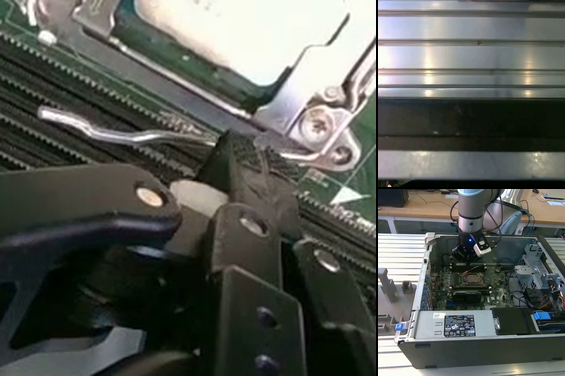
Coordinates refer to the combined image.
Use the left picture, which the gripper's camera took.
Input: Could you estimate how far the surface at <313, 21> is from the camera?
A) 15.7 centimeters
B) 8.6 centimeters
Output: A
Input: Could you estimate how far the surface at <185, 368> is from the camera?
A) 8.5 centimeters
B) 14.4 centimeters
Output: A
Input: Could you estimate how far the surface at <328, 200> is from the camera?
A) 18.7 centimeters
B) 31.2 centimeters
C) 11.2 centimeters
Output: A
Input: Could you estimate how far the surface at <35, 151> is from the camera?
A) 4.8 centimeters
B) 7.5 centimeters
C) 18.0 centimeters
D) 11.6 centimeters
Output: C
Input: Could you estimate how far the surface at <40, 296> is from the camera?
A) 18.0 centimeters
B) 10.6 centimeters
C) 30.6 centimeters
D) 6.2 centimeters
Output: B
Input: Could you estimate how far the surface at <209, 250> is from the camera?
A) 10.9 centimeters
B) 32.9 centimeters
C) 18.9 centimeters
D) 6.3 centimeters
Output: A
